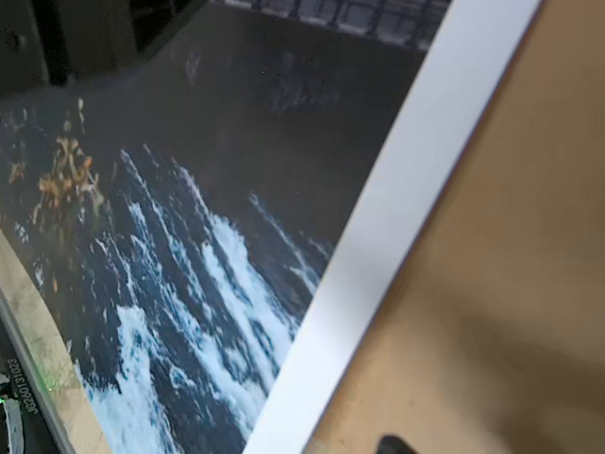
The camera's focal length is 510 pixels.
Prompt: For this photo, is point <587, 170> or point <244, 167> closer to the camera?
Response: point <587, 170>

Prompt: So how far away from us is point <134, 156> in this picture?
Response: 20.2 centimeters

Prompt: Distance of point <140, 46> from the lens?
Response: 9.4 centimeters

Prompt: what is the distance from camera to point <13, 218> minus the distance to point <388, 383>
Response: 14.6 centimeters

